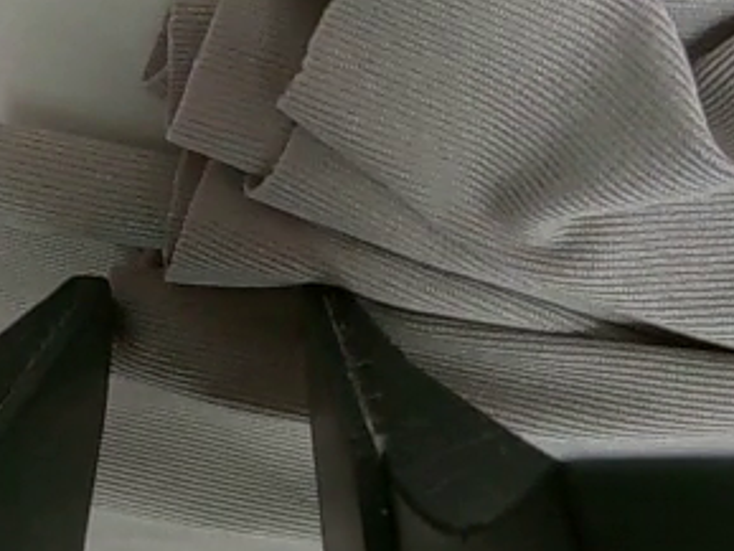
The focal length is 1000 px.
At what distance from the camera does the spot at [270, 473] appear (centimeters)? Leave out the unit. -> 17.4
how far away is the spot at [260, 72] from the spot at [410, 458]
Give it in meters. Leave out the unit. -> 0.057
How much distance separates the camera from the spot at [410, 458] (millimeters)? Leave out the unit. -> 83
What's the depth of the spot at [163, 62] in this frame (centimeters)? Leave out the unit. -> 13.0
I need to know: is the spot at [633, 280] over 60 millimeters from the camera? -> Yes.
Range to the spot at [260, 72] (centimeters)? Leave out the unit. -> 12.1
